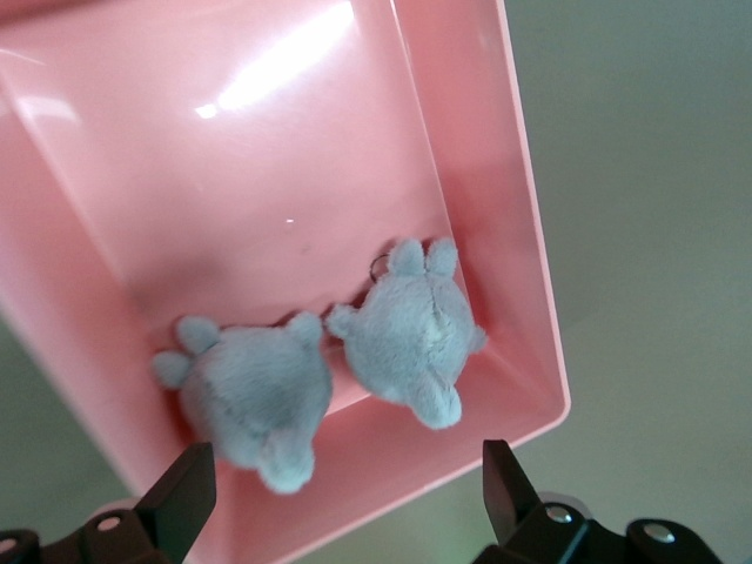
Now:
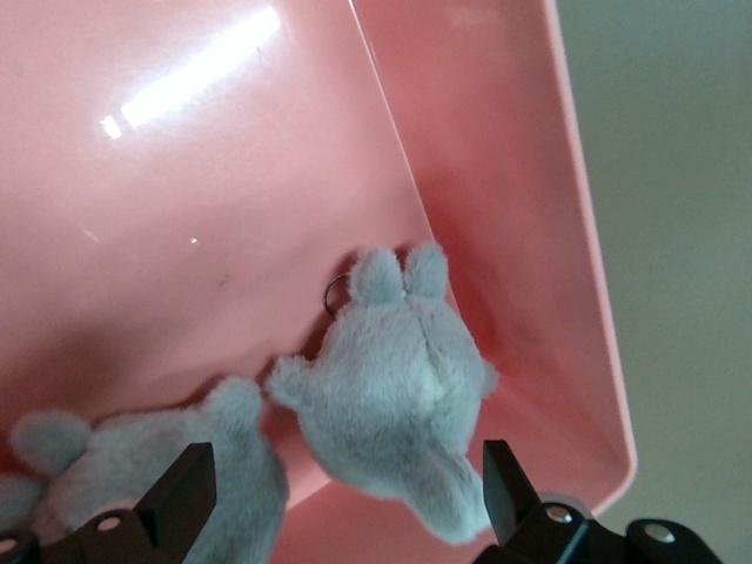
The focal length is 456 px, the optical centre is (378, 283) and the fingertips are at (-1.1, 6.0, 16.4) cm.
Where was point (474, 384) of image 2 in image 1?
[462, 335]
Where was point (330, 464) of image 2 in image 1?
[362, 375]
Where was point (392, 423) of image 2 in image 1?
[404, 351]
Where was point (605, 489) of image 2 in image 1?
[547, 420]
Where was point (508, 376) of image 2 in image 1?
[494, 341]
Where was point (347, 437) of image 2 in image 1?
[375, 357]
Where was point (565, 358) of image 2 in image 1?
[528, 328]
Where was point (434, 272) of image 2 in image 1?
[446, 258]
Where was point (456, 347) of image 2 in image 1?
[454, 309]
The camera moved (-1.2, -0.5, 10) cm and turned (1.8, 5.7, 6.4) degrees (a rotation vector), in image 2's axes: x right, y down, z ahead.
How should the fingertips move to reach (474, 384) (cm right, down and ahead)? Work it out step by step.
Same point in image 1: (462, 335)
Lens distortion: small
Corrected for the turn = (462, 335) rotated by (-1.8, -5.7, -6.4) degrees = (422, 342)
Shift in x = 422 - 474 = -52 px
Pixels from centre = 422 - 378 = 44 px
Depth = (focal length × move right - pixels from centre × move ahead) / shift = (456 × (-1.2) - 44 × 10) / (-52) = (-547.2 - 440) / (-52) = -987.2 / (-52) = 19.0 cm
Right of the camera = (x - centre x) × depth / focal length = (474 - 378) × 19.0 / 456 = 4.0 cm
Down from the camera = (y - centre y) × depth / focal length = (384 - 283) × 19.0 / 456 = 4.2 cm
Offset = (right, down, depth) - fingertips = (4.0, 4.2, 19.0) - (-1.1, 6.0, 16.4) = (5.1, -1.8, 2.6) cm
Between the fingers? no
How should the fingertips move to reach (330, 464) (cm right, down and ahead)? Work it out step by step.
Same point in image 1: (362, 375)
Lens distortion: small
Corrected for the turn = (362, 375) rotated by (-1.8, -5.7, -6.4) degrees = (327, 395)
Shift in y = 395 - 464 = -69 px
Pixels from centre = 395 - 283 = 112 px
Depth = (focal length × move down - pixels from centre × move ahead) / shift = (456 × (-0.5) - 112 × 10) / (-69) = (-228 - 1120) / (-69) = -1348 / (-69) = 19.5 cm
Right of the camera = (x - centre x) × depth / focal length = (330 - 378) × 19.5 / 456 = -2.1 cm
Down from the camera = (y - centre y) × depth / focal length = (464 - 283) × 19.5 / 456 = 7.7 cm
Offset = (right, down, depth) - fingertips = (-2.1, 7.7, 19.5) - (-1.1, 6.0, 16.4) = (-1.0, 1.7, 3.1) cm
Between the fingers? no
